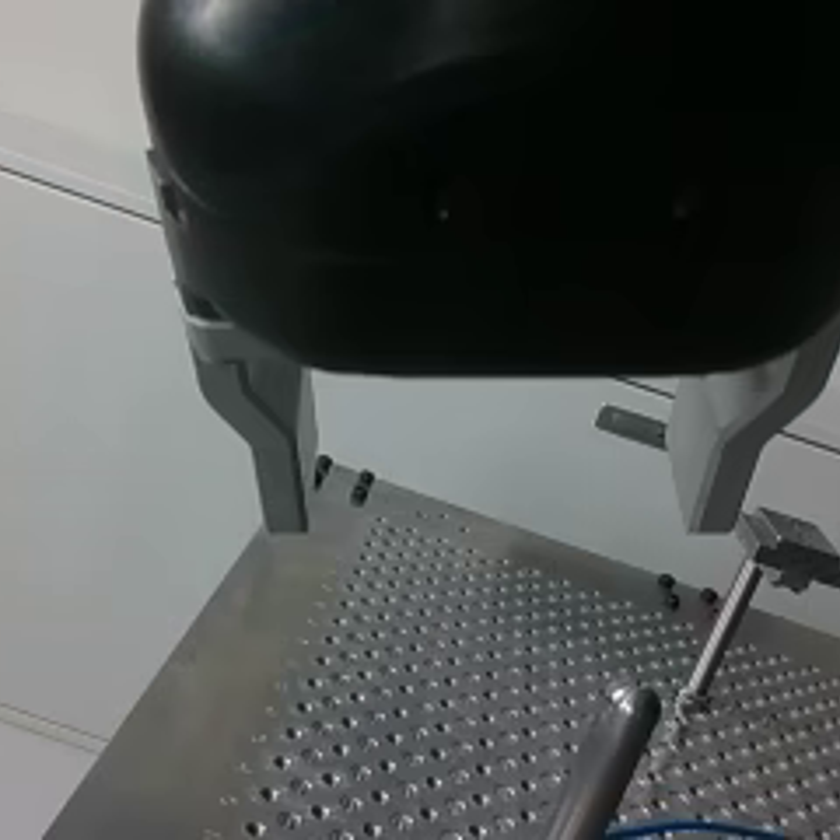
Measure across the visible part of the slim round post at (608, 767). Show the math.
Actual span ≈ 1.2 cm
Endpoints: (578, 753), (632, 778)
Span in the image = √((632 − 578)² + (778 − 753)²) = 60 px
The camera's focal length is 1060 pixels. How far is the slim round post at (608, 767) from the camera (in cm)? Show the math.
Depth = focal length × actual span ÷ span in the image = 1060 × 1.2 ÷ 60 = 21.2 cm
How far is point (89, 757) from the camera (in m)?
1.348
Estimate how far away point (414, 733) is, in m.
0.461
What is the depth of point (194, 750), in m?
0.402
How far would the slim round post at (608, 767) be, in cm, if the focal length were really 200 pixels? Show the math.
Depth = focal length × actual span ÷ span in the image = 200 × 1.2 ÷ 60 = 4.0 cm
